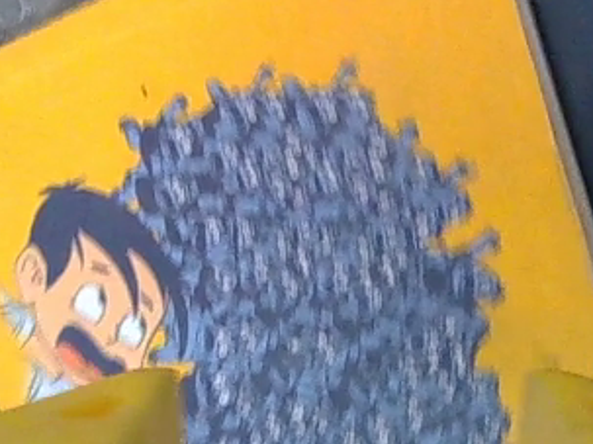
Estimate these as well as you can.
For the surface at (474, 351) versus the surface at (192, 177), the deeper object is the surface at (192, 177).
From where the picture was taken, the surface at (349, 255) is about 131 mm away.
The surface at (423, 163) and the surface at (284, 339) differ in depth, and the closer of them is the surface at (423, 163).
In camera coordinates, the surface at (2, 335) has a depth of 181 mm.
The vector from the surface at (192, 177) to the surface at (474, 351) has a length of 60 mm.
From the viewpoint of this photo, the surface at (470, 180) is 116 mm away.
